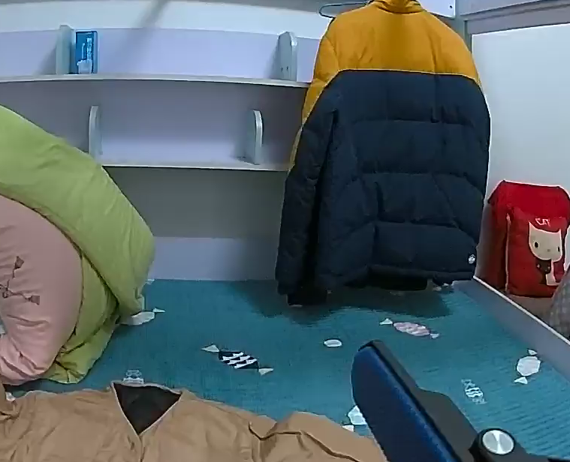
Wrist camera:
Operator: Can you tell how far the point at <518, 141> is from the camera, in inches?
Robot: approximately 63.7 inches
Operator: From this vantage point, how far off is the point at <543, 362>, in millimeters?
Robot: approximately 1040 millimeters
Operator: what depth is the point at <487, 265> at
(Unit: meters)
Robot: approximately 1.674 meters
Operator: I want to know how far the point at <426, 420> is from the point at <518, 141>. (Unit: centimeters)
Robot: approximately 180.6 centimeters
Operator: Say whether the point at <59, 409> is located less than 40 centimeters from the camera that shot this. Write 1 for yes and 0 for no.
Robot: 0
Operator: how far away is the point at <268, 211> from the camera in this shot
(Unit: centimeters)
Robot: approximately 143.3 centimeters
